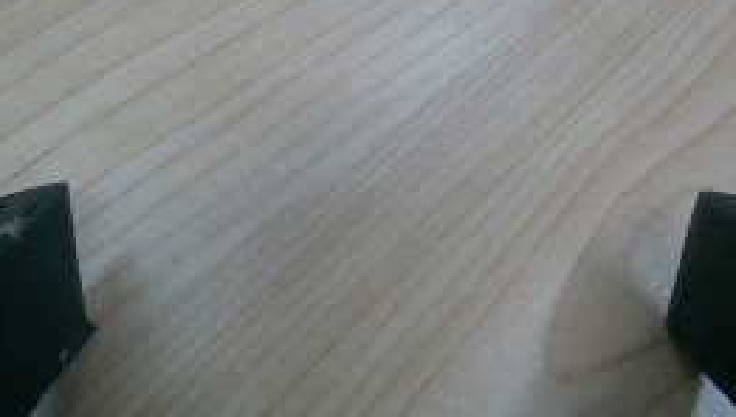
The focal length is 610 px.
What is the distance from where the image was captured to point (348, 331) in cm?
9.5

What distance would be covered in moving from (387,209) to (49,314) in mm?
54

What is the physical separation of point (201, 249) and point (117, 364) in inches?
0.85

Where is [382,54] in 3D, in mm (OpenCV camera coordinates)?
(2, -29, 116)

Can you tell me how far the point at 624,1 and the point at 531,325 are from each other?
7.1 cm

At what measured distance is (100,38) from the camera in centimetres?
11.3

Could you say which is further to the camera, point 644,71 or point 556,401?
point 644,71

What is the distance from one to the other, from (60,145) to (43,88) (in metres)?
0.01

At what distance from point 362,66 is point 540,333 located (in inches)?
2.22

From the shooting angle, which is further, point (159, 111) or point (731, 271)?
point (159, 111)

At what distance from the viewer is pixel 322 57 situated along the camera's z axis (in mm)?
115

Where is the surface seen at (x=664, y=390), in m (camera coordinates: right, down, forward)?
(0.044, 0.027, 0.096)

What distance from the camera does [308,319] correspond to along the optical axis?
0.10 m

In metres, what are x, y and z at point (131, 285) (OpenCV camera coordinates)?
(-0.038, 0.012, 0.094)

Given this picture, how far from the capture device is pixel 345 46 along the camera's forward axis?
11.6 centimetres

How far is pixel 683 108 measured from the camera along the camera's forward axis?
4.59 inches

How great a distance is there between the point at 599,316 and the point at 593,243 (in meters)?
0.01

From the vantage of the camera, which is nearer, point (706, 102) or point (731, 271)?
point (731, 271)

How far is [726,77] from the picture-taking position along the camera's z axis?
4.73 inches

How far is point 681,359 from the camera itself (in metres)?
0.10

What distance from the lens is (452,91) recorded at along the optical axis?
0.373 feet
